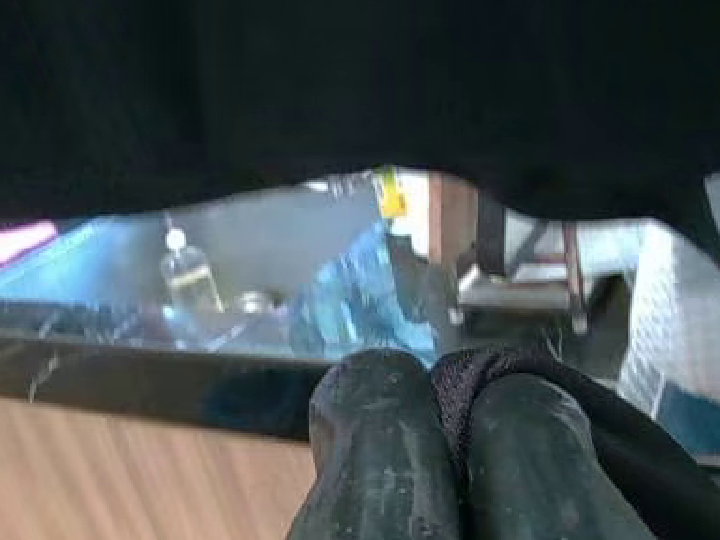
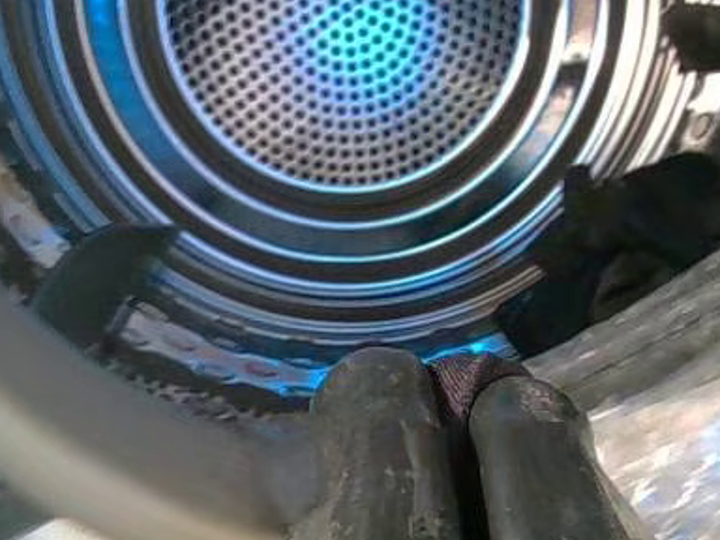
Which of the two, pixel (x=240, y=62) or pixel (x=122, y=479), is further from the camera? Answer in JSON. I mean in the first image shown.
{"answer": "pixel (x=122, y=479)"}

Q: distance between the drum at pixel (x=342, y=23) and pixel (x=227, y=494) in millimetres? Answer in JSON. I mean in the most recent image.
{"answer_mm": 573}

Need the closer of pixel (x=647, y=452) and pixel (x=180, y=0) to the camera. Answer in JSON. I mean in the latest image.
{"answer": "pixel (x=647, y=452)"}

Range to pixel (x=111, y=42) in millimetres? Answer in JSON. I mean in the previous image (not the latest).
{"answer_mm": 166}

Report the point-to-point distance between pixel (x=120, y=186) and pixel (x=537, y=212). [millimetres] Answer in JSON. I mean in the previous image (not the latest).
{"answer_mm": 115}

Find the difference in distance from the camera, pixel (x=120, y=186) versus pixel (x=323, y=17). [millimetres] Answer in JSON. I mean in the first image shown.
{"answer_mm": 33}

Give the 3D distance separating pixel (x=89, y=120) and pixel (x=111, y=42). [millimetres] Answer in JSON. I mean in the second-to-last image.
{"answer_mm": 23}

